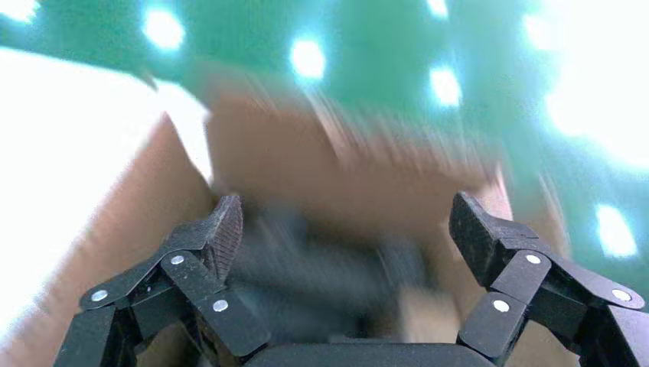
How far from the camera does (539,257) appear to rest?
0.100 m

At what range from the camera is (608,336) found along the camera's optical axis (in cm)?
8.1

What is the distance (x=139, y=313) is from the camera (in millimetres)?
90

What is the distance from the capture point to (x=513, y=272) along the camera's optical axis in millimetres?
92

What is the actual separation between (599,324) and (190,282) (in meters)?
0.108

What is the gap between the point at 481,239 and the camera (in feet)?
0.398

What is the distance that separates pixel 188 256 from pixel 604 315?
11.4 centimetres

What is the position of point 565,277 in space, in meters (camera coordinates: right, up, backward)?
(0.069, -0.026, -0.096)

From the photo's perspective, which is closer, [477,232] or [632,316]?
[632,316]

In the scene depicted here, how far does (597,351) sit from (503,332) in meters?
0.036

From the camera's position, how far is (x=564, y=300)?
0.092 metres

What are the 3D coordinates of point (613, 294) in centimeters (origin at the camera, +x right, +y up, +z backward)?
(7.6, -2.8, -8.7)

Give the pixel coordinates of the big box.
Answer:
[252, 160]

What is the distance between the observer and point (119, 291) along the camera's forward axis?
3.47 inches

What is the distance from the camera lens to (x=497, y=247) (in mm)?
111
